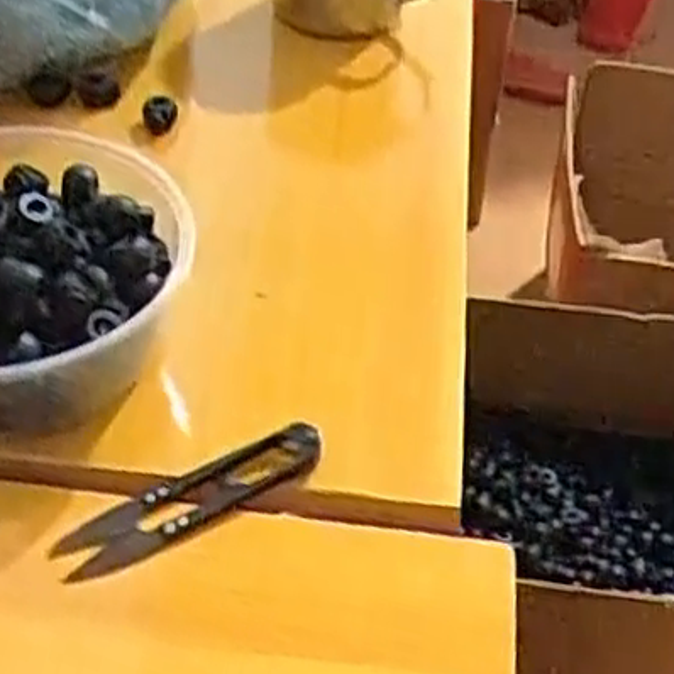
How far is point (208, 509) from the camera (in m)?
0.411
